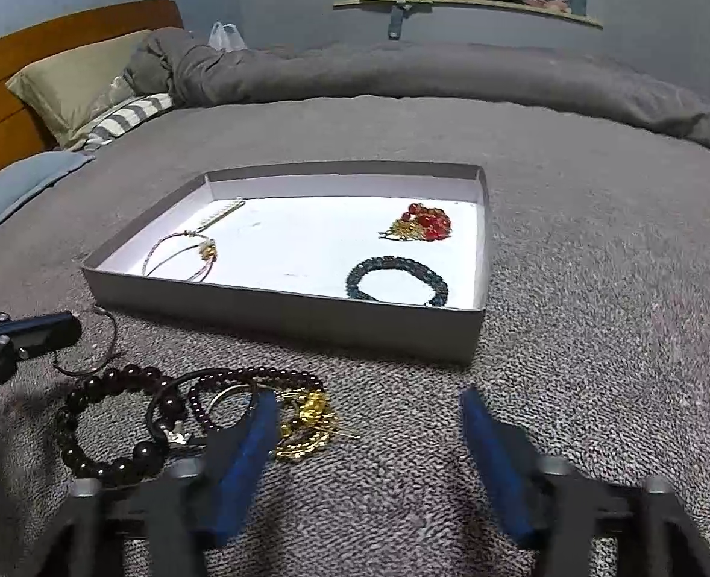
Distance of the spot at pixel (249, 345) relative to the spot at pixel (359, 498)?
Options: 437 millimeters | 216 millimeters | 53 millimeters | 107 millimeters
107 millimeters
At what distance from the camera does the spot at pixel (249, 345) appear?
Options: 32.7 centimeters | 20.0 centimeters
20.0 centimeters
